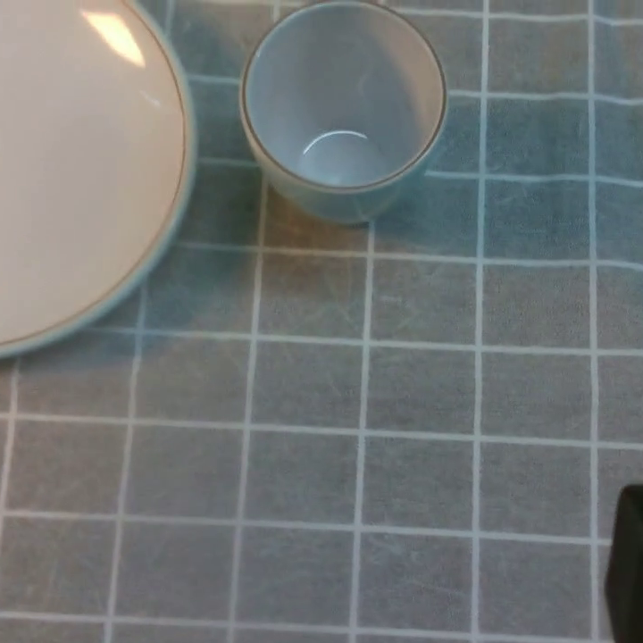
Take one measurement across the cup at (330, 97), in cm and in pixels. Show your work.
Actual size ~ 7.5 cm
Edges: (257, 46), (427, 165)
Size in pixels = sqrt((427 - 257)**2 + (165 - 46)**2) = 208 px
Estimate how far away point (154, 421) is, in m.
0.339
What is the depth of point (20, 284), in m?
0.339
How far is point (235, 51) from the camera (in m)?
0.372
